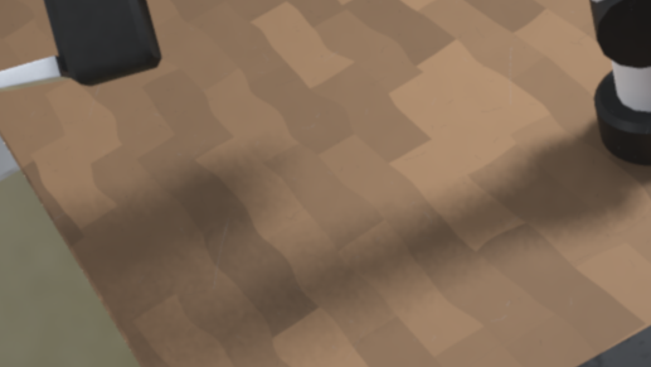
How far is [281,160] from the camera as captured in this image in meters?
0.909

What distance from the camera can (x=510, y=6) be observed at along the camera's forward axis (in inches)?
37.77

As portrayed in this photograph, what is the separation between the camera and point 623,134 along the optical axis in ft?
2.611

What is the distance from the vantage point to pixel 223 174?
91.6cm

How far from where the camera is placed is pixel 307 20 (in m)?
1.018

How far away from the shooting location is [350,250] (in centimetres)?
83.0

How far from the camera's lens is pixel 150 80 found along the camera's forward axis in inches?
40.16
